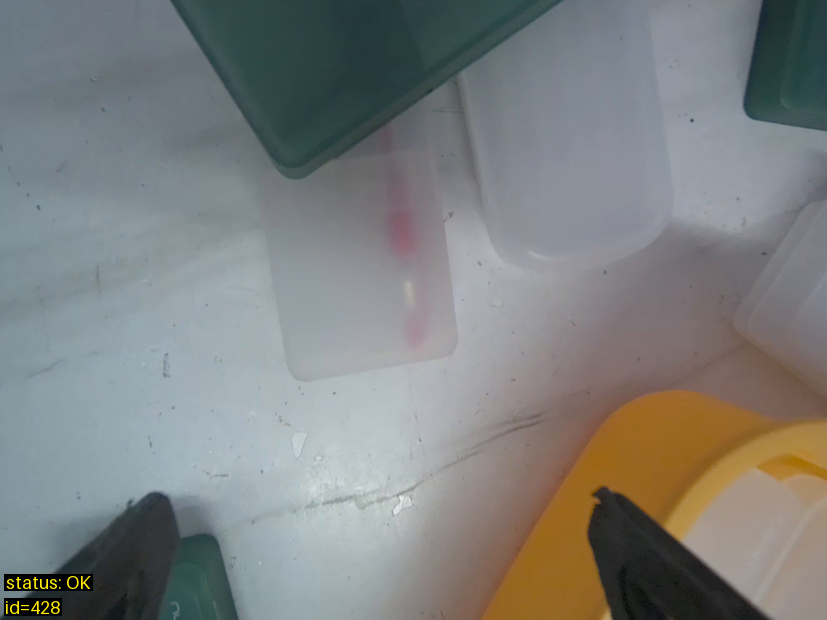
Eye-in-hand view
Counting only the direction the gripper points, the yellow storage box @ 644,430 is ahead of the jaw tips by 5.6 centimeters.
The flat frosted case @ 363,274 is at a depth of 18.2 centimeters.
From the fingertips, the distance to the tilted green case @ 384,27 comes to 12.6 centimeters.
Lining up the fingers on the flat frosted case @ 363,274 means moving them 1.2 centimeters left and 0.7 centimeters up.
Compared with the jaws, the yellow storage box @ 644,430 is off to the right.
